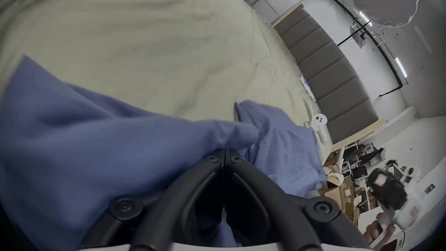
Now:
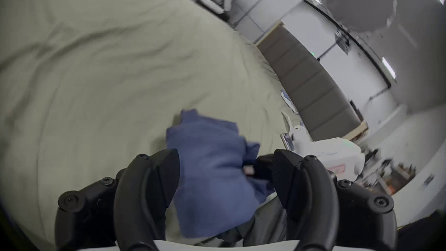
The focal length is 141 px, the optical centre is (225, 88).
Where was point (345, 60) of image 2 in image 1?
[359, 53]
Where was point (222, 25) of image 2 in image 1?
[240, 0]
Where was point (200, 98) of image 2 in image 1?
[219, 66]
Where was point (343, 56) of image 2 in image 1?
[357, 49]
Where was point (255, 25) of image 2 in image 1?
[270, 9]
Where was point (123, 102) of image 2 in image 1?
[106, 57]
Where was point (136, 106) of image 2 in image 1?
[125, 65]
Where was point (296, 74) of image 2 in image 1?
[315, 60]
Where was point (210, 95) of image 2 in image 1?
[233, 65]
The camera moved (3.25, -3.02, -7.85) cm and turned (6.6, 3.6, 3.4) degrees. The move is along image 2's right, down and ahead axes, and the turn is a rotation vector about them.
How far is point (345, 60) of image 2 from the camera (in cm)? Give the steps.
Same point in image 1: (359, 53)
Lens distortion: too large to triangulate
Estimated depth ≈ 504.2 cm
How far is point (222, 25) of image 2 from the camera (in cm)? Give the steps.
Same point in image 1: (240, 0)
Lens distortion: too large to triangulate
Estimated depth ≈ 96.4 cm
